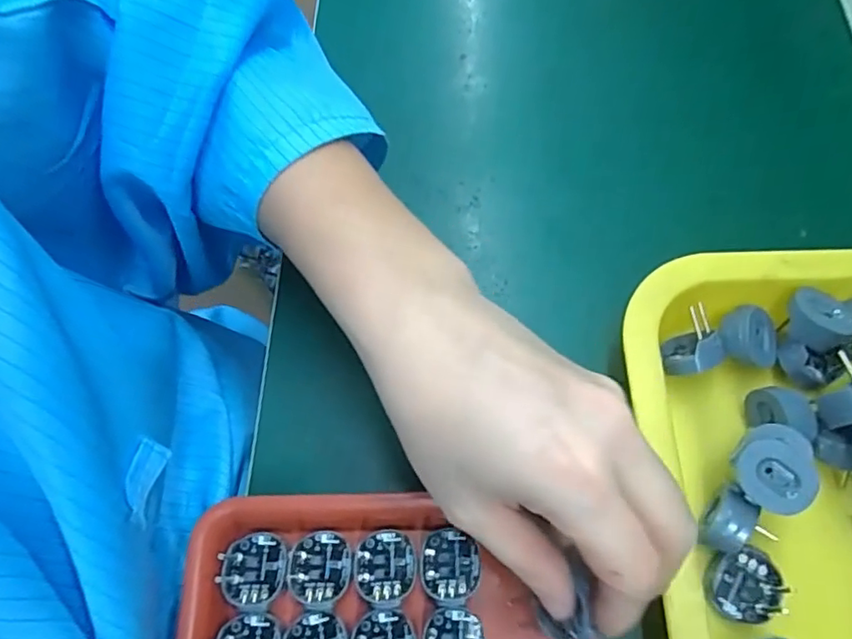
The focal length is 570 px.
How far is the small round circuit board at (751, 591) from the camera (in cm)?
23.1
